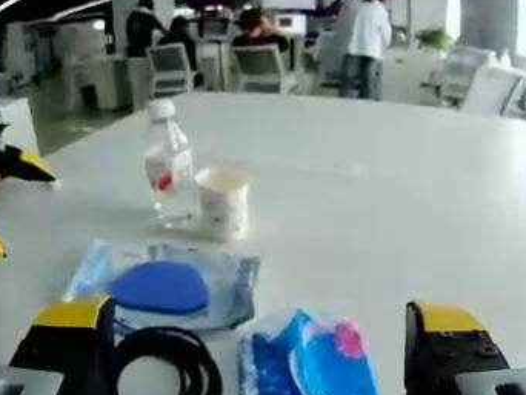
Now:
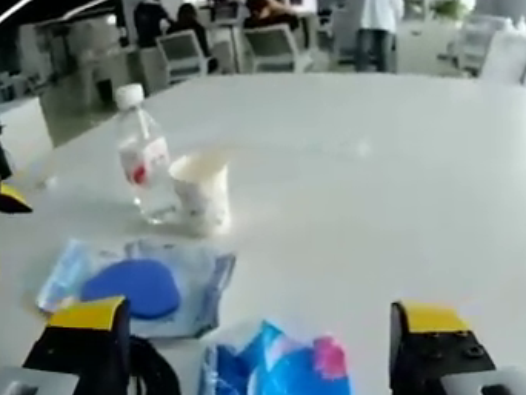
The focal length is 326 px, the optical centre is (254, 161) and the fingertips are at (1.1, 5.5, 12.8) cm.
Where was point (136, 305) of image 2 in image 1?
[163, 301]
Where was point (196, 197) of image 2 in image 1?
[222, 205]
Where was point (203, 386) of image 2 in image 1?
[242, 370]
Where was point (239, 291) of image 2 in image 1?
[265, 289]
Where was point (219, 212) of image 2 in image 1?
[239, 220]
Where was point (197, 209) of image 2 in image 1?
[221, 217]
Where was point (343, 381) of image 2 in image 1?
[362, 361]
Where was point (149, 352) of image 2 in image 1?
[189, 343]
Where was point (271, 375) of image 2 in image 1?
[306, 353]
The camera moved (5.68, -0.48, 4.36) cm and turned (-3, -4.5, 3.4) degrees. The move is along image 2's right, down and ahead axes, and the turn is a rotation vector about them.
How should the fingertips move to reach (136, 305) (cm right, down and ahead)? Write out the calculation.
Match in image 1: (163, 301)
Lens distortion: too large to triangulate
Depth ≈ 27.2 cm
Right of the camera ≈ -11.2 cm
Down from the camera ≈ 13.5 cm
Offset = (right, down, depth) - fingertips = (-11.2, 13.5, 27.2) - (1.1, 5.5, 12.8) = (-12.3, 8.0, 14.4) cm
Between the fingers? no
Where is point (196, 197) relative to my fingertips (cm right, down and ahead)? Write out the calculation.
Match in image 1: (222, 205)
Lens distortion: small
Without the rotation = (222, 205) rotated by (3, 4.5, -3.4) degrees = (250, 189)
Shift in x = 250 - 196 = 54 px
Pixels from centre = 250 - 254 = -4 px
Depth = (focal length * move right - pixels from centre * move ahead) / shift = (326 * 5.68 - (-4) * 4.36) / 54 = (1851.68 - (-17.44)) / 54 = 1869.12 / 54 = 34.6 cm
Right of the camera = (x - centre x) * depth / focal length = (196 - 254) * 34.6 / 326 = -6.2 cm
Down from the camera = (y - centre y) * depth / focal length = (197 - 161) * 34.6 / 326 = 3.8 cm
Offset = (right, down, depth) - fingertips = (-6.2, 3.8, 34.6) - (1.1, 5.5, 12.8) = (-7.3, -1.7, 21.8) cm
Between the fingers? no
